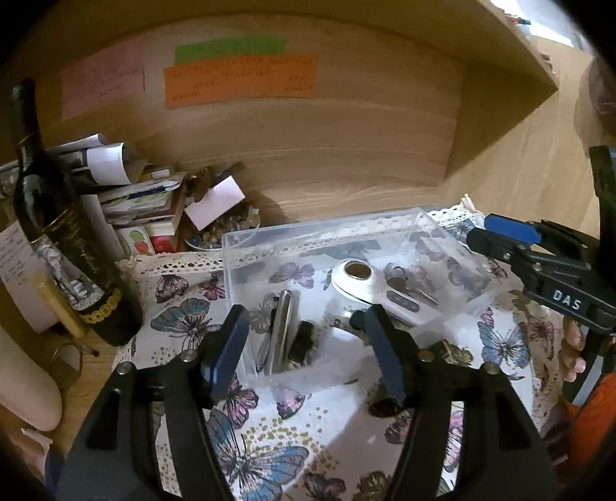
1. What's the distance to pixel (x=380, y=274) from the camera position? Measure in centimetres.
It's 25.6 centimetres away.
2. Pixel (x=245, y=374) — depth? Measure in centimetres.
About 12.5 centimetres from the camera.
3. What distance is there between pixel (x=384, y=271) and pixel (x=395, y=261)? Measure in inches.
Close to 1.3 inches.
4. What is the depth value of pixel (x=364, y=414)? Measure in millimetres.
Close to 164 millimetres.
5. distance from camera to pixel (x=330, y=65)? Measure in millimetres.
Roughly 261 millimetres from the viewpoint.
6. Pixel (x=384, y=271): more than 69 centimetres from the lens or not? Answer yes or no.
No.
